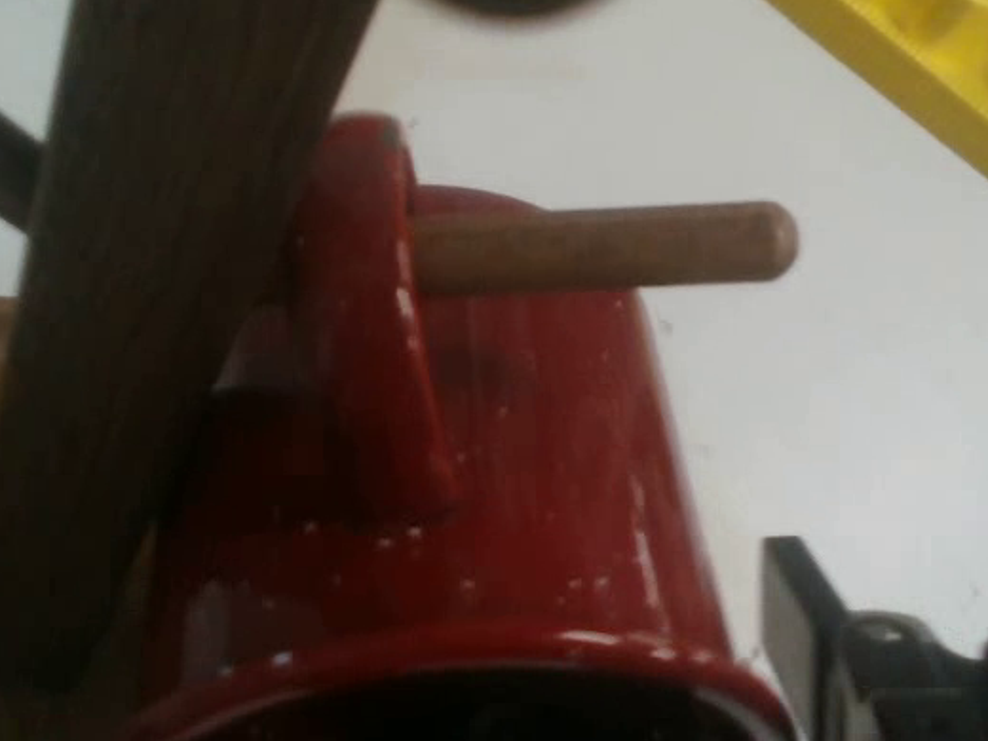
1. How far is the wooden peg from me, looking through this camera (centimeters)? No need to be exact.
13
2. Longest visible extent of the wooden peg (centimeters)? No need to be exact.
4
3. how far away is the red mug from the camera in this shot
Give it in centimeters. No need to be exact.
13
